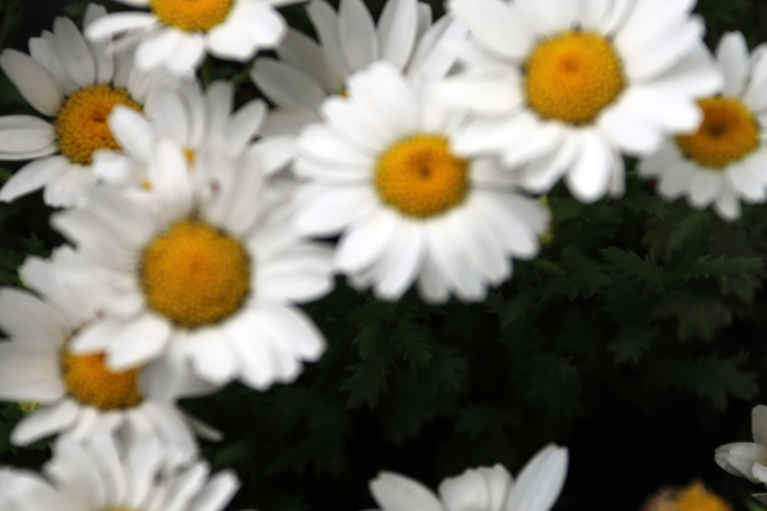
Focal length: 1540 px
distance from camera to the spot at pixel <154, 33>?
225 mm.

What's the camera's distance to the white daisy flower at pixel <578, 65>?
208 mm.

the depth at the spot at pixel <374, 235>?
206 mm.

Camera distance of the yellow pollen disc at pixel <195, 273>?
208 mm.

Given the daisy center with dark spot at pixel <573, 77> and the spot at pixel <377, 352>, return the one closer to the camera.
The daisy center with dark spot at pixel <573, 77>.

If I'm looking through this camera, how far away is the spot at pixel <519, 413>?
291 mm.

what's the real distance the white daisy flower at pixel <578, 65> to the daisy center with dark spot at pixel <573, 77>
2 mm.

